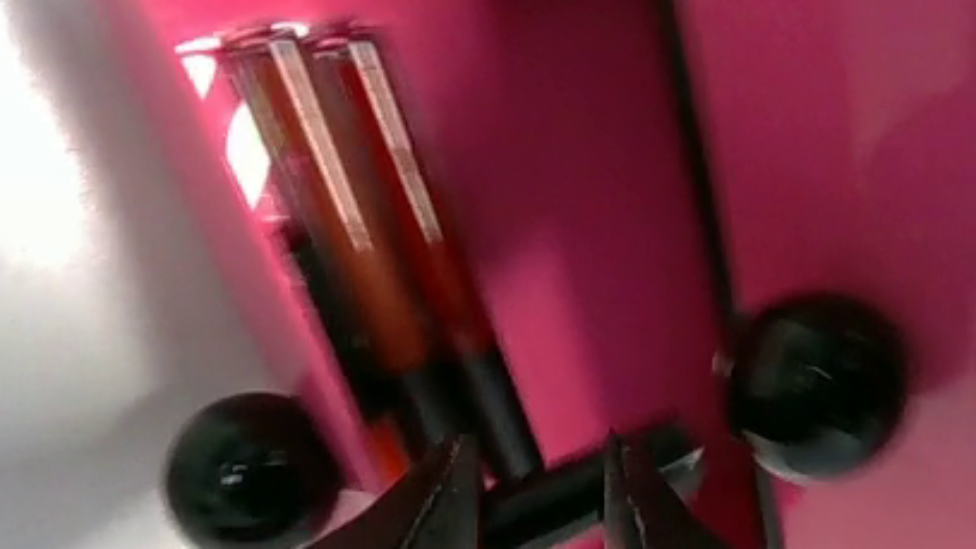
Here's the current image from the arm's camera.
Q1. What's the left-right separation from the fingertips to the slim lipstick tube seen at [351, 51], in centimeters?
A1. My estimate is 3.4 cm to the left.

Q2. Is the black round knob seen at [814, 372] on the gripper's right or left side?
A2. Right for the black round knob seen at [814, 372].

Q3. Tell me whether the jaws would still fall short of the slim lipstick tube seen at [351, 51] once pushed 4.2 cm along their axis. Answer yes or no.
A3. Yes.

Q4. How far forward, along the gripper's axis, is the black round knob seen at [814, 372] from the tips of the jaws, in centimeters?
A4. That'd be 0.6 cm.

